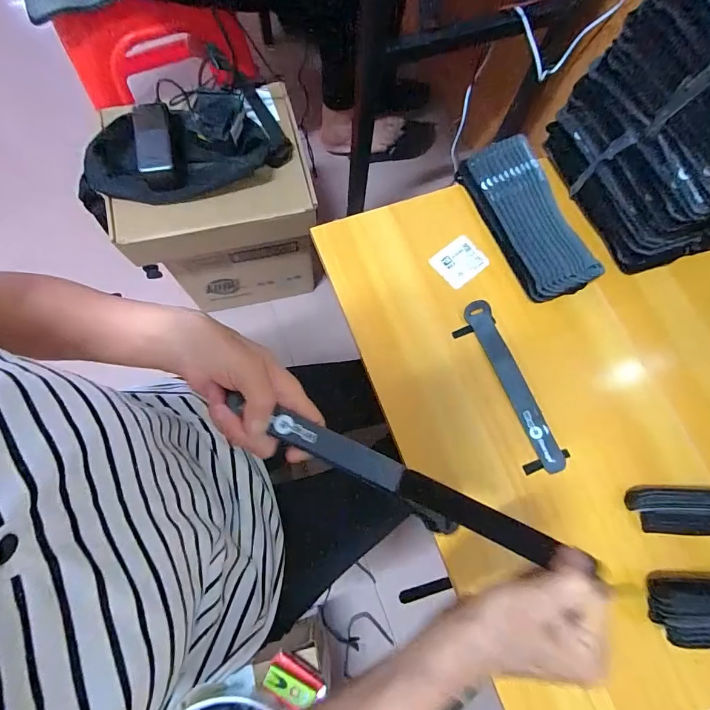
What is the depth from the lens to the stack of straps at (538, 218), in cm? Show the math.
Edge pixels: (484, 147), (573, 293)
Real size parallel to the image plane ~ 20.4 cm
Size in pixels = sqrt((573 - 484)**2 + (293 - 147)**2) = 171 px
Focal length ~ 390 px
Depth = focal length * real size / size in pixels = 390 * 20.4 / 171 = 46.5 cm
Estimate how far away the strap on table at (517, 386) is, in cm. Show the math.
Edge pixels: (465, 307), (554, 474)
Real size parallel to the image plane ~ 20.8 cm
Size in pixels = sqrt((554 - 465)**2 + (474 - 307)**2) = 189 px
Depth = focal length * real size / size in pixels = 390 * 20.8 / 189 = 42.9 cm
